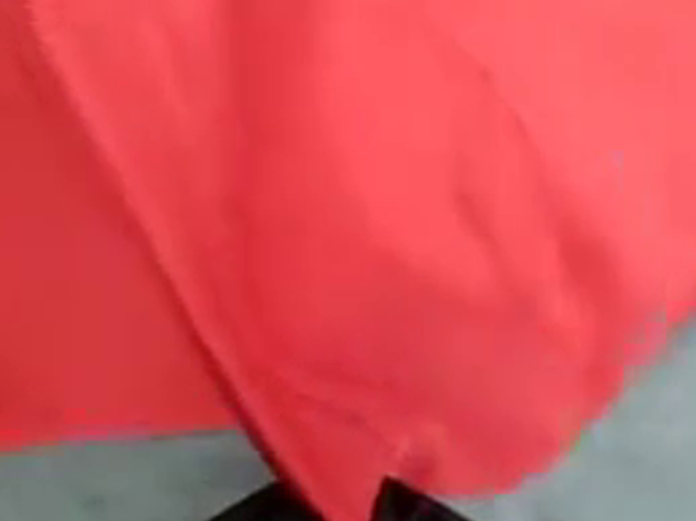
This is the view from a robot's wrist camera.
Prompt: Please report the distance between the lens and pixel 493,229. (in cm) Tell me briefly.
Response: 23 cm or so.

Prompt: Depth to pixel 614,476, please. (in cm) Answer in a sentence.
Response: It's 30 cm away.

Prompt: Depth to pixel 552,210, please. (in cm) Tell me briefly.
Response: 24 cm, roughly.

